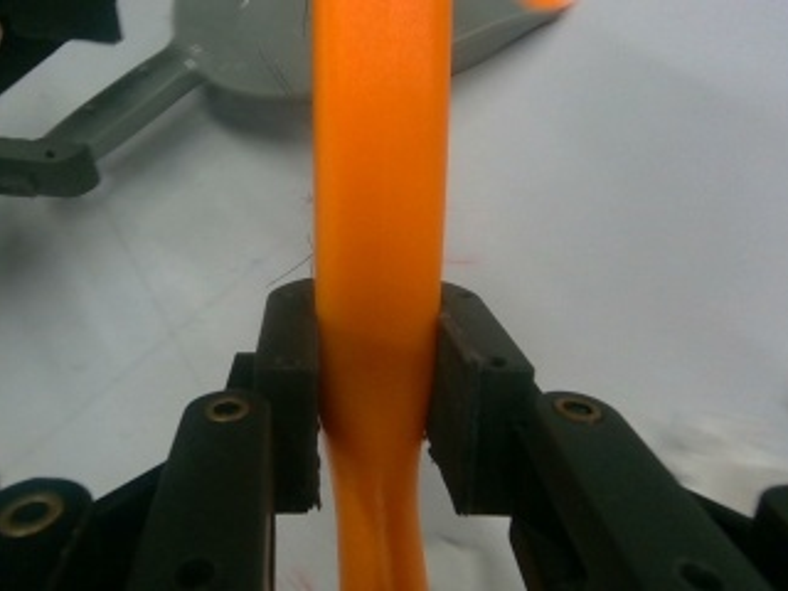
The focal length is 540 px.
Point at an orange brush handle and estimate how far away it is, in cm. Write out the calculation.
Location: (380, 222)
Opposite edges: (313, 295), (439, 295)
Apparent size = 439 - 313 = 126 px
True size ≈ 2.1 cm
Distance from the camera = focal length · true size / apparent size = 540 · 2.1 / 126 = 9.0 cm
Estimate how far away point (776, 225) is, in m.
0.165
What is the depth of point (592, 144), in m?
0.197
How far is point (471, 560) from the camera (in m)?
0.161
